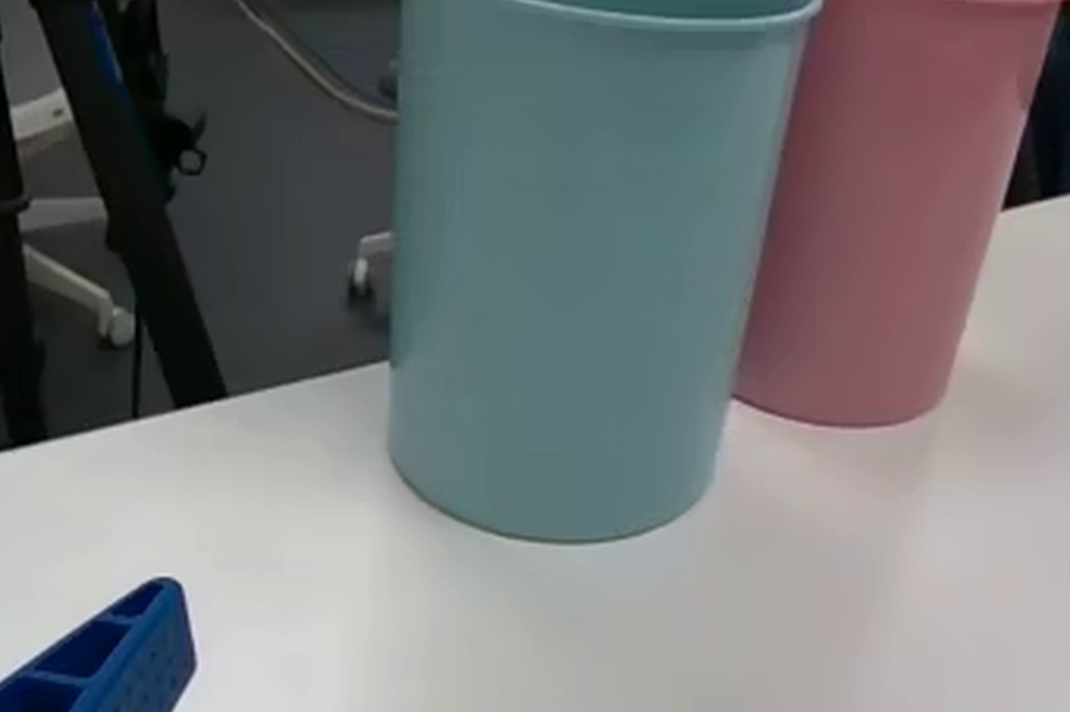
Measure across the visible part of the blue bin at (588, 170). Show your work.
Actual size ≈ 13.0 cm
Edge pixels: (396, 228), (760, 232)
Apparent size = √((760 - 396)² + (232 - 228)²) = 364 px
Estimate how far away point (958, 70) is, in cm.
49.8
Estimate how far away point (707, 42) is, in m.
0.378
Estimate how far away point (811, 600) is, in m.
0.460
